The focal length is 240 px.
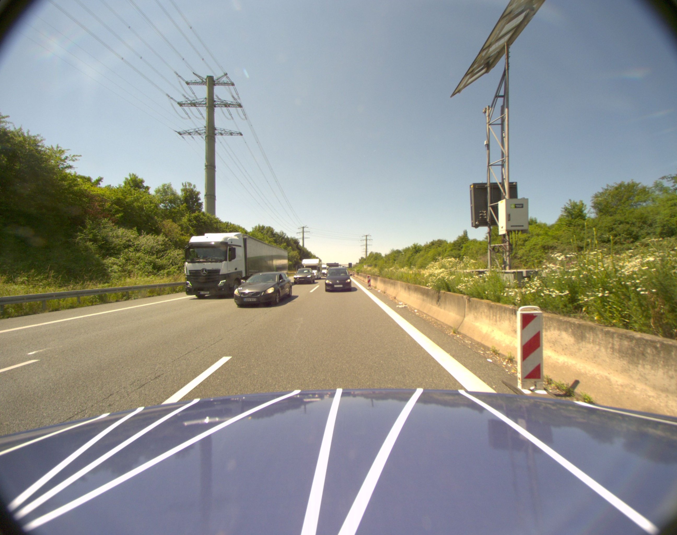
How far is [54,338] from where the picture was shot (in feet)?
20.7

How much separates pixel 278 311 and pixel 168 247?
2402cm

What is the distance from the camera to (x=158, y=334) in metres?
6.41

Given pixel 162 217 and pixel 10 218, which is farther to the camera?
pixel 162 217

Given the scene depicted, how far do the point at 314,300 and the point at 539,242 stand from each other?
34.4 meters

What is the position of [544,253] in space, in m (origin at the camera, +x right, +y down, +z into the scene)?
(26.51, -2.24, 30.83)

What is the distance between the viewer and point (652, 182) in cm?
2572

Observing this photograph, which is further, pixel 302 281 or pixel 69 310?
pixel 302 281

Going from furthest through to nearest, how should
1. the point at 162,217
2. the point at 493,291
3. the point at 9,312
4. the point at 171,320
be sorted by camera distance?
1. the point at 162,217
2. the point at 9,312
3. the point at 171,320
4. the point at 493,291

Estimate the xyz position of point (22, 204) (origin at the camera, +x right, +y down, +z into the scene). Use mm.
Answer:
(-19359, -3984, 14506)

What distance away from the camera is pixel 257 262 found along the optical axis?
59.6 ft

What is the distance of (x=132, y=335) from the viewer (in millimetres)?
6426

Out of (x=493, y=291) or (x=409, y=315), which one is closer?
(x=493, y=291)

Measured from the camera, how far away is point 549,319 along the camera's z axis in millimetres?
3562

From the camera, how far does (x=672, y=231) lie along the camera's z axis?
1982cm

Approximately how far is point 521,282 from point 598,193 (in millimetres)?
38217

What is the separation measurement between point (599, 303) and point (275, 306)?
31.4ft

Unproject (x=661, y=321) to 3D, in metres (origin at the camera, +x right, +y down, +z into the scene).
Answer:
(3.29, 0.52, 2.43)

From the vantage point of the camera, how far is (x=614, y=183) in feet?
94.2

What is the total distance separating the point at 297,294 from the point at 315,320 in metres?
8.26

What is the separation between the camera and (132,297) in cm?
1502

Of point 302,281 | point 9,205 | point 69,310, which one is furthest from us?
point 302,281

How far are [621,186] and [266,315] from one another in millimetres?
42237
